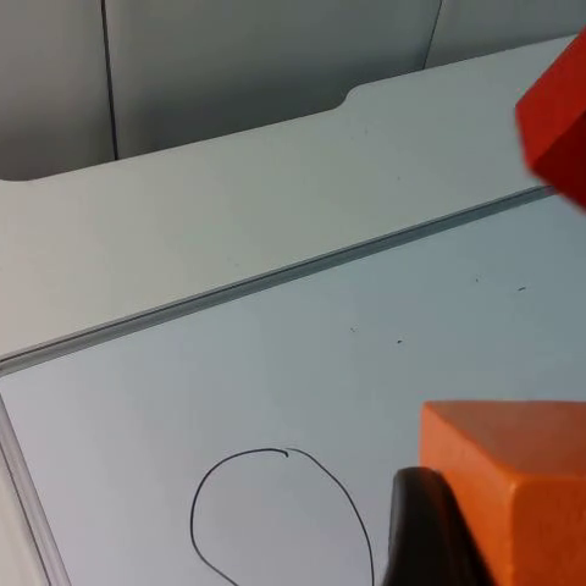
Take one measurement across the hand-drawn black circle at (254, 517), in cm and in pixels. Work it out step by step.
Real span ~ 10.7 cm
Edges: (192, 517), (360, 517)
Span in pixels = 360 - 192 = 168 px
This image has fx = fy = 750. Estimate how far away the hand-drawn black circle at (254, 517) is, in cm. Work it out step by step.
Distance from the camera = focal length * real span / span in pixels = 750 * 10.7 / 168 = 47.8 cm
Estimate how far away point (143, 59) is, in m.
0.727
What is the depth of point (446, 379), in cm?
57.1
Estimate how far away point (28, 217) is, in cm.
64.2
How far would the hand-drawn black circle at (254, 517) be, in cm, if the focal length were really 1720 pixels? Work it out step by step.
Distance from the camera = focal length * real span / span in pixels = 1720 * 10.7 / 168 = 109.5 cm
